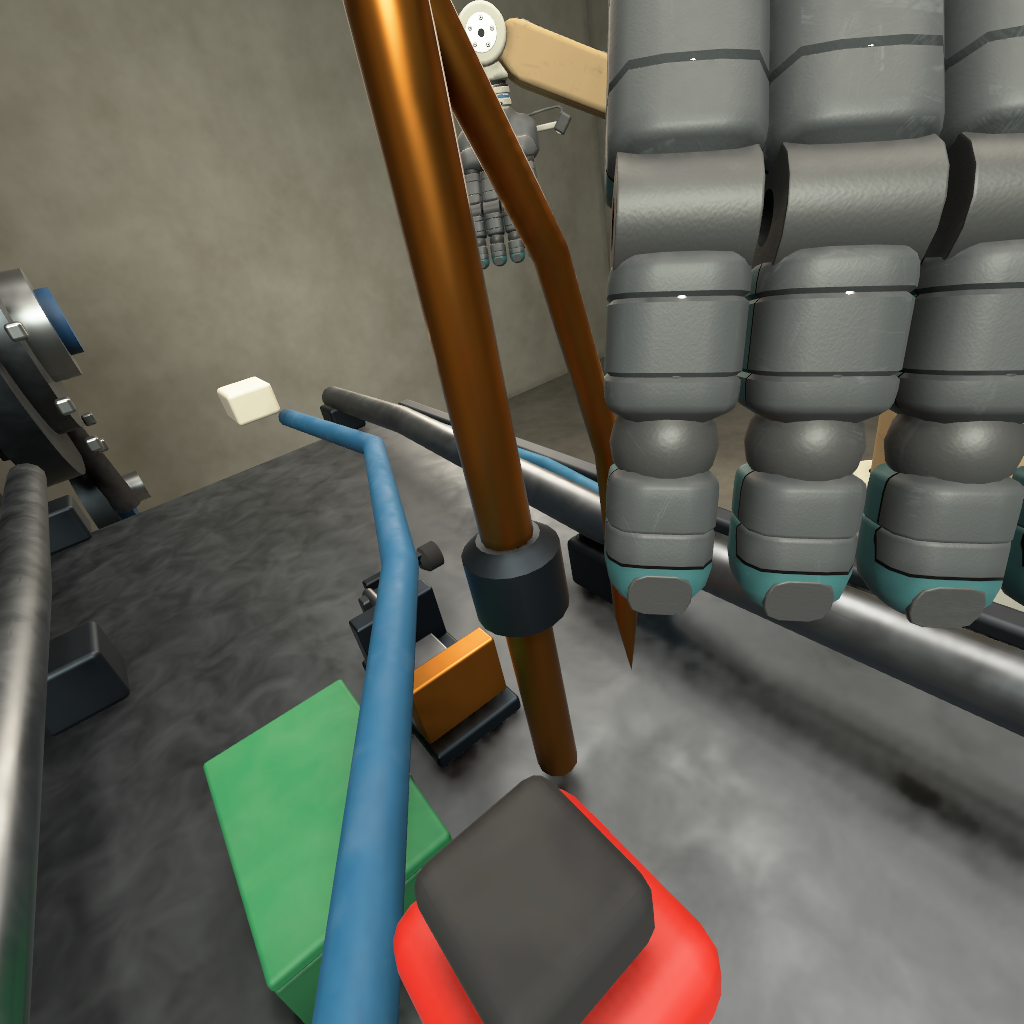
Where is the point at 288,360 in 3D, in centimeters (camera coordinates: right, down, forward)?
(-114.8, -77.8, 283.6)

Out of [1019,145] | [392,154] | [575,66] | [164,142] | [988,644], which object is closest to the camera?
[1019,145]

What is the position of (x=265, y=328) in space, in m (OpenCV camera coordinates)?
(-1.217, -0.906, 2.725)

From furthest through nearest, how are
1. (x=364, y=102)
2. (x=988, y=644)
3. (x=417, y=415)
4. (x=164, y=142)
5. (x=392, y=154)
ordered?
(x=364, y=102) > (x=164, y=142) > (x=417, y=415) > (x=988, y=644) > (x=392, y=154)

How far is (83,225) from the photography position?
221.3 cm

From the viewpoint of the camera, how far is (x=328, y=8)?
2.48 meters

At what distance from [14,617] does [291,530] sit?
456 millimetres

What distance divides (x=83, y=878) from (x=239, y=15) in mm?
3095

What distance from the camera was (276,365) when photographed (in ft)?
9.21

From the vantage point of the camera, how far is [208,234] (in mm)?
2469

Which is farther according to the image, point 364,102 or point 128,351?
point 364,102

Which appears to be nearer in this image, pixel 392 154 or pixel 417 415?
pixel 392 154

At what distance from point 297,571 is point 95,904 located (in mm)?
469

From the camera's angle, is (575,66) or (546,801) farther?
(575,66)

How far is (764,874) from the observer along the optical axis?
0.40m

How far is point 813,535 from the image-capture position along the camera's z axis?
0.362 feet

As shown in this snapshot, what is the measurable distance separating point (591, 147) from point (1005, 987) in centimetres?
414.5

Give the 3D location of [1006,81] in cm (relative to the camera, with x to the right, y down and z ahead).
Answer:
(7.9, -6.9, 8.8)

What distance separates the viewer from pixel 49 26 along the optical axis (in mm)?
1996

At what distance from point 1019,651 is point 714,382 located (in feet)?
1.41

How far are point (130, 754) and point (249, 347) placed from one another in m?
2.51

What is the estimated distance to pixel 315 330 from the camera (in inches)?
112.97

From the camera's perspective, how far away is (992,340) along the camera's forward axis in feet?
0.31
